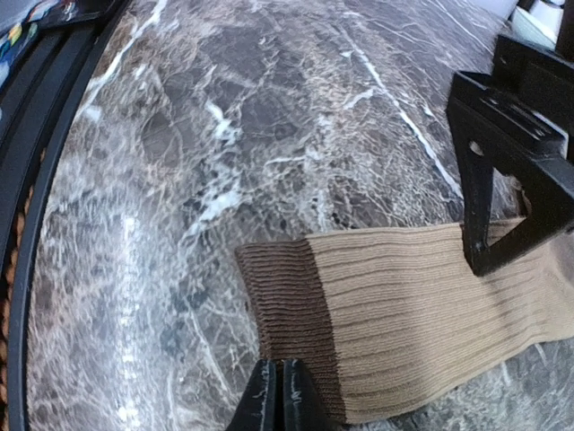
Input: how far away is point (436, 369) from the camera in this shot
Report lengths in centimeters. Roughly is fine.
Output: approximately 10 cm
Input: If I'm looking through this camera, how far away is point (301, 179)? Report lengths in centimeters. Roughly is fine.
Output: approximately 14 cm
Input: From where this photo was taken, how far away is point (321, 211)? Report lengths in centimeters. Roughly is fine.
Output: approximately 13 cm
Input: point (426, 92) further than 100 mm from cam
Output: yes
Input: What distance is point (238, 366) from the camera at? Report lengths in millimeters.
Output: approximately 97 mm
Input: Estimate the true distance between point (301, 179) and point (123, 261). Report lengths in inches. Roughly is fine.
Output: approximately 3 in
